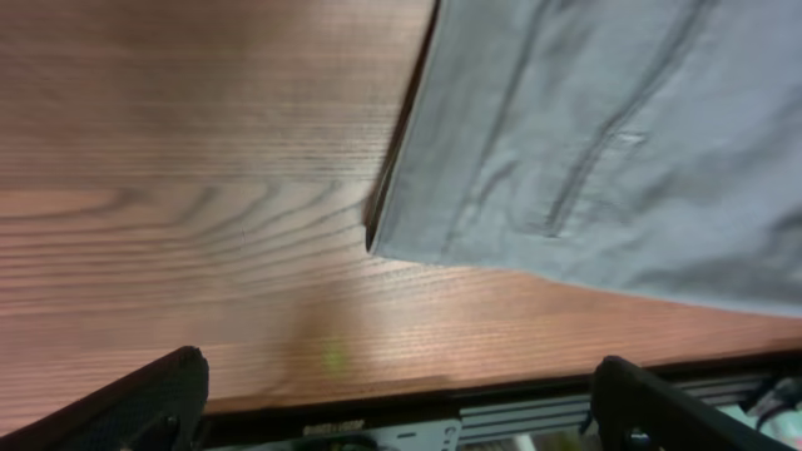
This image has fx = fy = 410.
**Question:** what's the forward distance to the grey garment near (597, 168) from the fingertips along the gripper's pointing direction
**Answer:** 15.0 centimetres.

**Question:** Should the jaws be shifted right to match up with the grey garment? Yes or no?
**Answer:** Yes.

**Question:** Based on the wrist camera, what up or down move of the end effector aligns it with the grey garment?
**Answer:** 0.1 centimetres up.

